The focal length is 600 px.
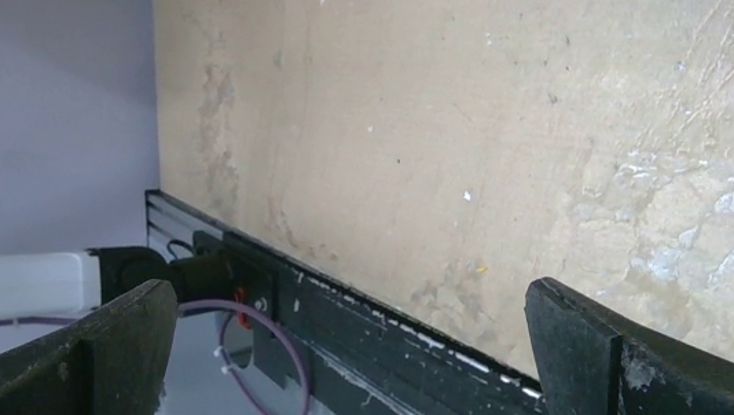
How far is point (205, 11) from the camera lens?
65.7cm

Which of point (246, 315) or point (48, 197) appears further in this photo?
point (48, 197)

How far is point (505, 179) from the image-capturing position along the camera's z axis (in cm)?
34.8

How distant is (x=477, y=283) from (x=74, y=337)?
30.0cm

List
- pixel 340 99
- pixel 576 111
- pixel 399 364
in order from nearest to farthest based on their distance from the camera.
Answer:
pixel 576 111
pixel 399 364
pixel 340 99

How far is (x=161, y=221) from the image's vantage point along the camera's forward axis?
840 mm

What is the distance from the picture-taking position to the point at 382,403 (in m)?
0.452

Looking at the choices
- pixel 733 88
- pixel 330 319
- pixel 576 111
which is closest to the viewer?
pixel 733 88

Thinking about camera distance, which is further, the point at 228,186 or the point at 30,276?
the point at 228,186

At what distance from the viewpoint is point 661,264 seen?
278mm

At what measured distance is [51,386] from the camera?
0.087 metres

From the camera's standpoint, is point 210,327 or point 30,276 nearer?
point 30,276

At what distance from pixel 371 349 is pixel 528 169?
0.675 ft

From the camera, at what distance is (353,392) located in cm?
48.3

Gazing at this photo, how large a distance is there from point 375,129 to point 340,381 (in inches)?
8.48

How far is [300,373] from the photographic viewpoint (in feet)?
1.737

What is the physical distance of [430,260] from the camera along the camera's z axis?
406mm

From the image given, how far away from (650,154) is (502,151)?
0.088 meters

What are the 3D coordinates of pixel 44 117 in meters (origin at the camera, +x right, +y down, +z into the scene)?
(-0.423, -0.118, 0.769)

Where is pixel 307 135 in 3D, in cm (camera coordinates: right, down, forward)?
(-5.2, -6.2, 51.5)

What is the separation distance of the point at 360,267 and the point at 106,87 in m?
0.528

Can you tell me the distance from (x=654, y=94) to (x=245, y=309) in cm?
44.3

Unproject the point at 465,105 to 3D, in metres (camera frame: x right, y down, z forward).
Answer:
(0.060, -0.062, 0.367)
